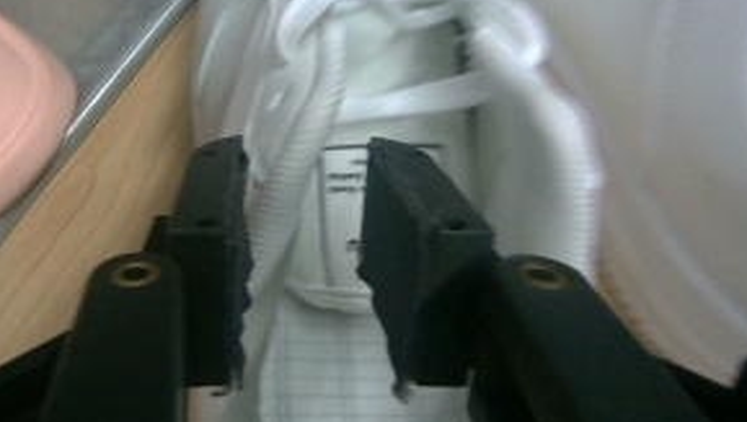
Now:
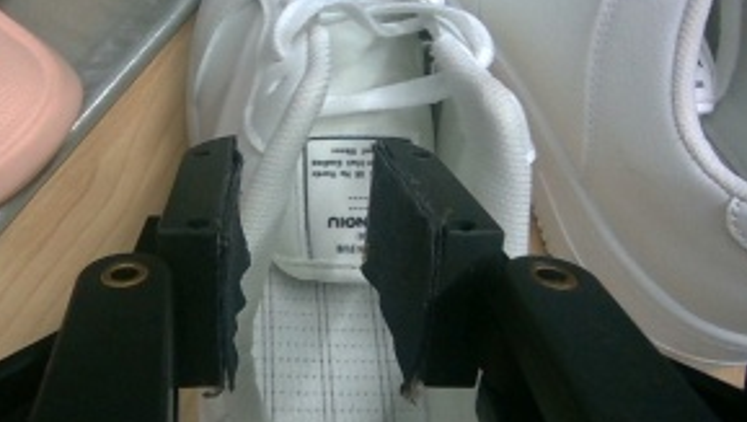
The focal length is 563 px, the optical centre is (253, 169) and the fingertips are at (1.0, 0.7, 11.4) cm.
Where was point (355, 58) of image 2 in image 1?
[376, 53]
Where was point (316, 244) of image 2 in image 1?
[334, 270]
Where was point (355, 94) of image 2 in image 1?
[377, 96]
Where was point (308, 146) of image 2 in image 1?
[324, 157]
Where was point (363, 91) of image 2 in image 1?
[386, 93]
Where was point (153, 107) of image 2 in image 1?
[156, 105]
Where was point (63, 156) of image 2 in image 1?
[59, 162]
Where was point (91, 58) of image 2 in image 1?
[87, 52]
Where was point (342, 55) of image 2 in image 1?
[361, 51]
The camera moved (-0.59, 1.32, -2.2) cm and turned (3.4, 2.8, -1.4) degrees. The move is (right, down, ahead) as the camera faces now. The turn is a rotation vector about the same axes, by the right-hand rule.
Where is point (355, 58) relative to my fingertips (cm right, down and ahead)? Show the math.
Match in image 1: (376, 53)
Lens distortion: small
With the camera's turn undone = (376, 53) rotated by (-3.4, -2.8, 1.4) degrees = (349, 91)
Disparity in y = 91 − 58 = 33 px
Pixels from centre = 91 − 169 = -78 px
Depth = (focal length × move down − pixels from centre × move ahead) / disparity = (563 × 1.32 − (-78) × (-2.2)) / 33 = (743.16 − 171.6) / 33 = 571.56 / 33 = 17.3 cm
Right of the camera = (x − centre x) × depth / focal length = (355 − 253) × 17.3 / 563 = 3.1 cm
Down from the camera = (y − centre y) × depth / focal length = (58 − 169) × 17.3 / 563 = -3.4 cm
From the fingertips = (right, down, depth) − fingertips = (3.1, -3.4, 17.3) − (1.0, 0.7, 11.4) = (2.1, -4.1, 5.9) cm
Is that point where the fingertips would close? no
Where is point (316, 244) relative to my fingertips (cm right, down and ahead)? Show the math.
Match in image 1: (334, 270)
Lens distortion: small
With the camera's turn undone = (334, 270) rotated by (-3.4, -2.8, 1.4) degrees = (304, 306)
Disparity in y = 306 − 244 = 62 px
Pixels from centre = 306 − 169 = 137 px
Depth = (focal length × move down − pixels from centre × move ahead) / disparity = (563 × 1.32 − 137 × (-2.2)) / 62 = (743.16 − (-301.4)) / 62 = 1044.56 / 62 = 16.8 cm
Right of the camera = (x − centre x) × depth / focal length = (316 − 253) × 16.8 / 563 = 1.9 cm
Down from the camera = (y − centre y) × depth / focal length = (244 − 169) × 16.8 / 563 = 2.2 cm
From the fingertips = (right, down, depth) − fingertips = (1.9, 2.2, 16.8) − (1.0, 0.7, 11.4) = (0.9, 1.5, 5.4) cm
Is that point where the fingertips would close? no
